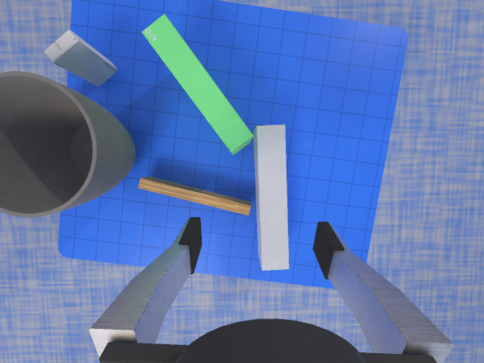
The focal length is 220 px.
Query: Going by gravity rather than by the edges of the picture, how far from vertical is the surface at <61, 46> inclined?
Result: ~89 degrees
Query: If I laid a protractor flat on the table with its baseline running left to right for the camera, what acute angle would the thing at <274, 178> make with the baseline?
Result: ~87 degrees
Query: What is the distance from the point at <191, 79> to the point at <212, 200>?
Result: ~0.112 m
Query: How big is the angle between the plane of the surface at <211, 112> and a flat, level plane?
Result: ~0 degrees
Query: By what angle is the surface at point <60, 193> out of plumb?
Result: ~10 degrees
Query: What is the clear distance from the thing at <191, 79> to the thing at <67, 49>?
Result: ~0.056 m
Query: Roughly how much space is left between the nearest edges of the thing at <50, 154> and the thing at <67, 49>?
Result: ~0.021 m
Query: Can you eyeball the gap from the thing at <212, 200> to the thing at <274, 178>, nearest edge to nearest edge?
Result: ~0.007 m
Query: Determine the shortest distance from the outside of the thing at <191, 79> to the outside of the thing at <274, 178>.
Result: ~0.005 m
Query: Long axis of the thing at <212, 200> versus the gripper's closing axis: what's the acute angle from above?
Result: ~13 degrees
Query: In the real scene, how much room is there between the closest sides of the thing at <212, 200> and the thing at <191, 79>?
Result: ~0.046 m
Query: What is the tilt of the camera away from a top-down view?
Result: ~5 degrees
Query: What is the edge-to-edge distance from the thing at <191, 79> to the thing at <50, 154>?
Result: ~0.062 m
